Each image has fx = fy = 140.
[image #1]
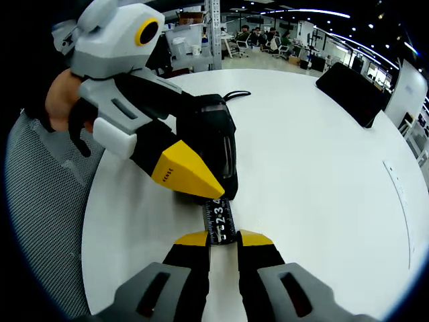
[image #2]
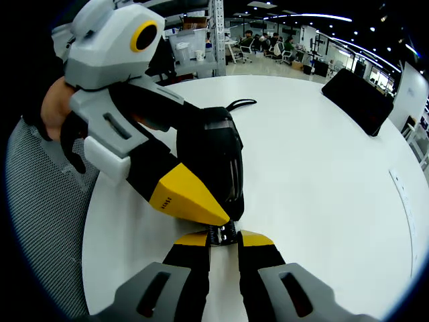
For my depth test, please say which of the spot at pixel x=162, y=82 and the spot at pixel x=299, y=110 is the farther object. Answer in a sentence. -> Of the spot at pixel x=162, y=82 and the spot at pixel x=299, y=110, the more distant from the viewpoint is the spot at pixel x=162, y=82.
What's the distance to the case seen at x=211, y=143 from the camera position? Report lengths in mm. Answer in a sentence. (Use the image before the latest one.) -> Measured from the camera, the case seen at x=211, y=143 is 97 mm away.
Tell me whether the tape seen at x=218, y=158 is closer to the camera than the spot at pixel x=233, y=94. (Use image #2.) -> yes
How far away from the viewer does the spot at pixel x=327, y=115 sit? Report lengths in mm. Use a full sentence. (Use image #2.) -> The distance between the camera and the spot at pixel x=327, y=115 comes out to 245 mm.
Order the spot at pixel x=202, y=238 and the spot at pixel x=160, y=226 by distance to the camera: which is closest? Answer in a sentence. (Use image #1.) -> Between the spot at pixel x=160, y=226 and the spot at pixel x=202, y=238, the nearer to the camera turns out to be the spot at pixel x=202, y=238.
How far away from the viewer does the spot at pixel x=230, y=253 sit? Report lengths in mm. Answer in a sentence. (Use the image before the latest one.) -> The depth at the spot at pixel x=230, y=253 is 109 mm.
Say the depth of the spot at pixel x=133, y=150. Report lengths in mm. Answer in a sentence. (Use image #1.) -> The image puts the spot at pixel x=133, y=150 at a depth of 79 mm.
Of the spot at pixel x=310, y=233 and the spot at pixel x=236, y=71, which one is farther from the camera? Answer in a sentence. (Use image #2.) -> For the spot at pixel x=236, y=71 versus the spot at pixel x=310, y=233, the deeper object is the spot at pixel x=236, y=71.
